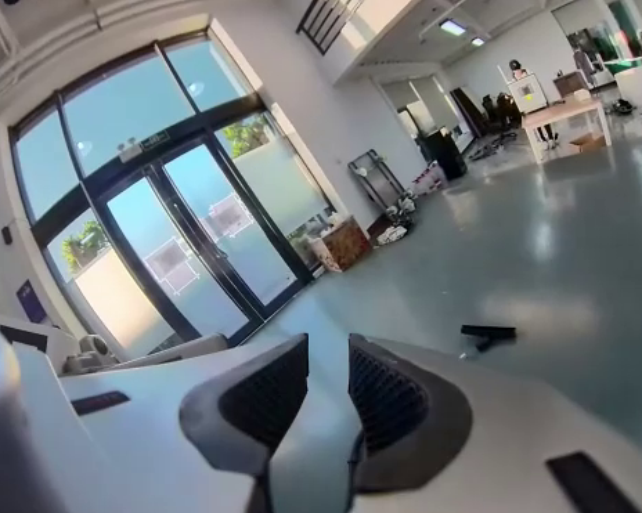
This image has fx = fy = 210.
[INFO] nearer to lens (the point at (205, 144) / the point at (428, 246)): the point at (428, 246)
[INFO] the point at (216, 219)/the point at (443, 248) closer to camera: the point at (443, 248)
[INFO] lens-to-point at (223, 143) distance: 2.44 m
